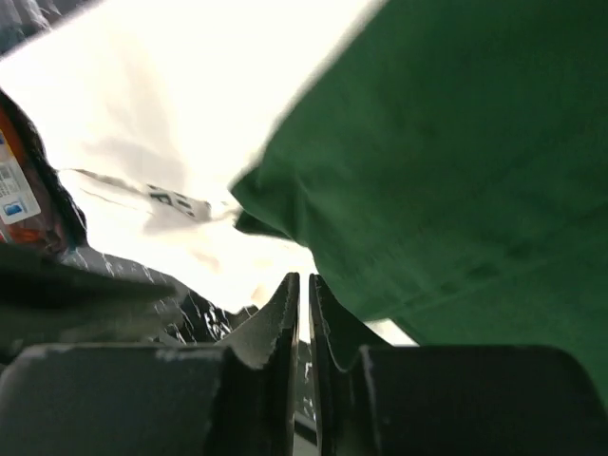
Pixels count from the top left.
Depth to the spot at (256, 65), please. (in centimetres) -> 19.2 centimetres.
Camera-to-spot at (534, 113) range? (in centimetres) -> 11.8 centimetres.
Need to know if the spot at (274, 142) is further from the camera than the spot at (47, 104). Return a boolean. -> False
